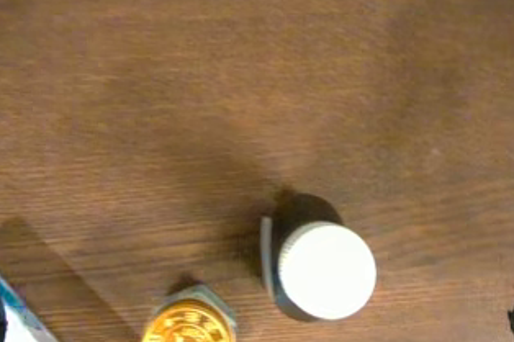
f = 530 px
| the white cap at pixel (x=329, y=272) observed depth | 7 inches |
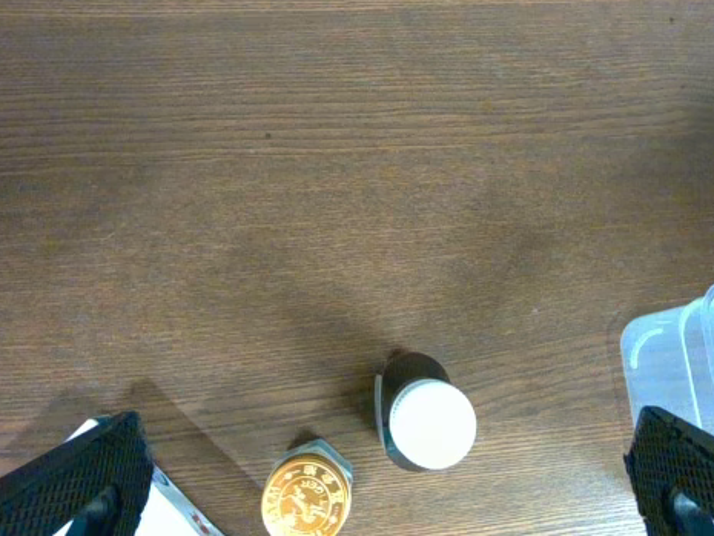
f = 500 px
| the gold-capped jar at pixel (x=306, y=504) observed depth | 9 inches |
